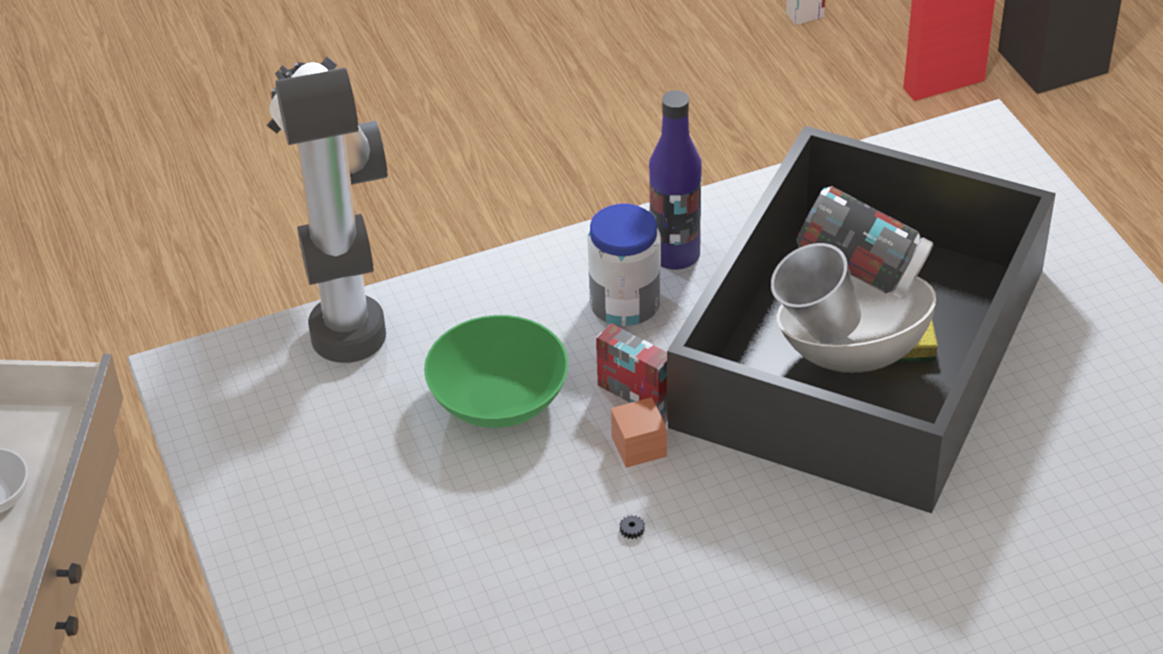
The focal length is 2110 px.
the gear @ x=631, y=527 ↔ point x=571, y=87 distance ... 1.94 m
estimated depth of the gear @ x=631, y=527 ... 2.18 m
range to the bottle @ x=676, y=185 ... 2.37 m
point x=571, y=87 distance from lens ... 4.00 m
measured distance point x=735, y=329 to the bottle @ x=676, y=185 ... 0.18 m
